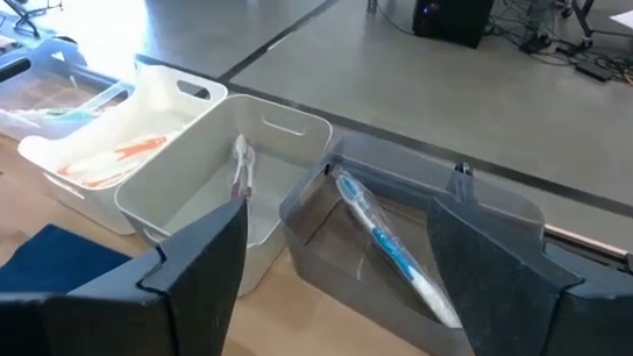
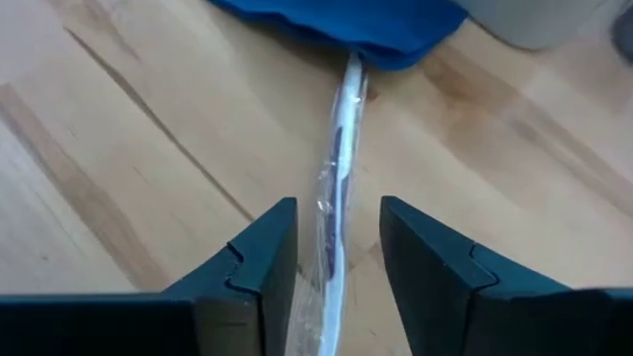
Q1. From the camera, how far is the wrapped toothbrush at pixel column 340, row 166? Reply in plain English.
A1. The wrapped toothbrush at pixel column 340, row 166 has a depth from the camera of 151 mm.

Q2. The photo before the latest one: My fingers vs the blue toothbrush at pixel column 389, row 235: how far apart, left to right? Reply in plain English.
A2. The lateral offset of the blue toothbrush at pixel column 389, row 235 from the gripper fingertips is 63 mm right.

